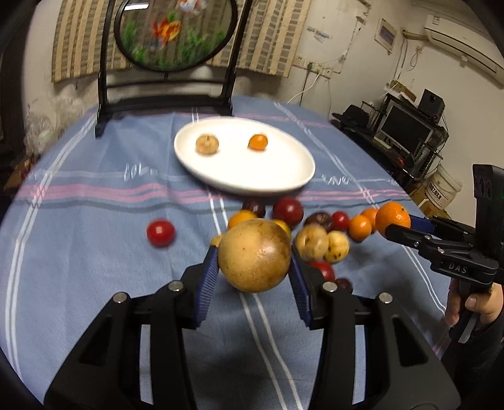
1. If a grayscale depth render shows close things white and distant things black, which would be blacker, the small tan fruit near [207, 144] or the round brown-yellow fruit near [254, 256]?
the small tan fruit
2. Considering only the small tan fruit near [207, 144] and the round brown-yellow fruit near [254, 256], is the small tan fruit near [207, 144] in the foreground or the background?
the background
